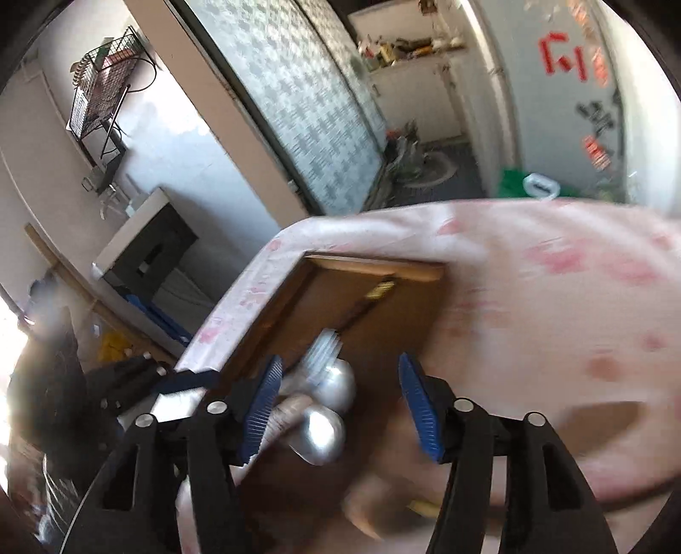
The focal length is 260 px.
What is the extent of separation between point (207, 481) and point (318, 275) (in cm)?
26.1

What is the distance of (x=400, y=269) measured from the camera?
23.6 centimetres

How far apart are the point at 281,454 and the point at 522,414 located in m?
0.177

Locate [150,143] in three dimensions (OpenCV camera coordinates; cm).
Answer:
(-57.7, -43.7, 55.0)

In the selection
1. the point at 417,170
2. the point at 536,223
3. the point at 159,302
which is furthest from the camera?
the point at 417,170

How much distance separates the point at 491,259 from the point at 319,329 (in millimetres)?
176

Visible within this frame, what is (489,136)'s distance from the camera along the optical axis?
77.7cm

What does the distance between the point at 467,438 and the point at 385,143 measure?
188.8cm

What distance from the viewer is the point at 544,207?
0.216 metres

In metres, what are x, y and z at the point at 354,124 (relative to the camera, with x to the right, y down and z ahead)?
(0.082, -0.907, 1.253)

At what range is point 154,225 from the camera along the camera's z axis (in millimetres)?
719

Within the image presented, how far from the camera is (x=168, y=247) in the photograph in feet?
2.565

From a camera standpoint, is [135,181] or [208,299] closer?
[135,181]

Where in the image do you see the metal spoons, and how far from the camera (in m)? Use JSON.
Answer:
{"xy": [319, 431], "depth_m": 0.156}

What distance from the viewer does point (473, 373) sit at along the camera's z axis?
161mm

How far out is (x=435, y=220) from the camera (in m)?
0.283

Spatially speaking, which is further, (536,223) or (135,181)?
(135,181)

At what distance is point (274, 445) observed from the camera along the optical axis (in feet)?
0.588
